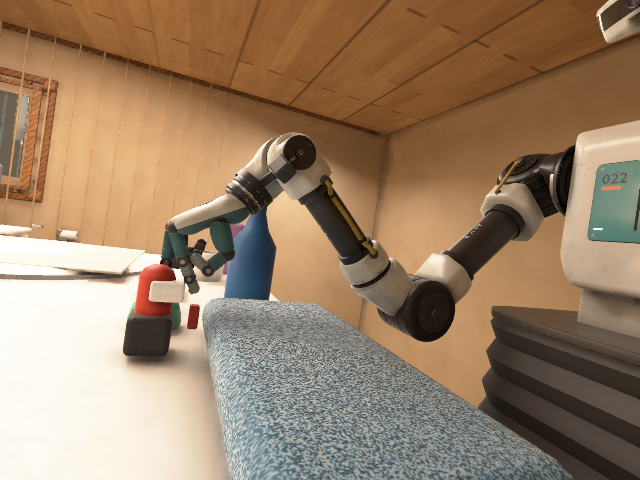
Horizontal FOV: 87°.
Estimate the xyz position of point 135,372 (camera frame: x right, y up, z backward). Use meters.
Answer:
(-0.211, -0.152, -0.387)

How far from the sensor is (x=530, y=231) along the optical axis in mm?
588

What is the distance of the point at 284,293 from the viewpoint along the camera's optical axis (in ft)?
12.722

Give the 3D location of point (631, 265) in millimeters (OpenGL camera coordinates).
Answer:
(401, -33, -435)

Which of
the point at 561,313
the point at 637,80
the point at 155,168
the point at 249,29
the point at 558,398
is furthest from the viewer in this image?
the point at 155,168

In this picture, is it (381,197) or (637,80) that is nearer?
(637,80)

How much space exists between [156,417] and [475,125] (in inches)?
128.04

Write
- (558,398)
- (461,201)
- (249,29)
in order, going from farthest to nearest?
(461,201)
(249,29)
(558,398)

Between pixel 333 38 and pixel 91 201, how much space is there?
255.9cm

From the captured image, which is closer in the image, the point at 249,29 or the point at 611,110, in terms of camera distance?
the point at 611,110

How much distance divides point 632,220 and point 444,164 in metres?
2.998

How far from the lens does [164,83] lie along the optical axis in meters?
3.282

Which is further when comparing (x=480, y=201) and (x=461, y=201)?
(x=461, y=201)

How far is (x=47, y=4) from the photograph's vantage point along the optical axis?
244.4 cm

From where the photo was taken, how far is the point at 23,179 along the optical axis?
2.908 metres

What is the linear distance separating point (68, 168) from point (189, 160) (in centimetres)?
102.8

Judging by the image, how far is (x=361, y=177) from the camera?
414.8 cm

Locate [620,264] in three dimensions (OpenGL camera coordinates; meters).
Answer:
(0.396, -0.032, -0.446)

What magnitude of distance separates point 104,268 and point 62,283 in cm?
10.7

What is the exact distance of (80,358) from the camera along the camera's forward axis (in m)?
0.402

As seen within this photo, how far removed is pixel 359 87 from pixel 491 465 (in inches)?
126.61

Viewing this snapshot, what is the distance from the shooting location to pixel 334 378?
0.305 meters

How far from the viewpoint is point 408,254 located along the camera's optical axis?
357.3cm
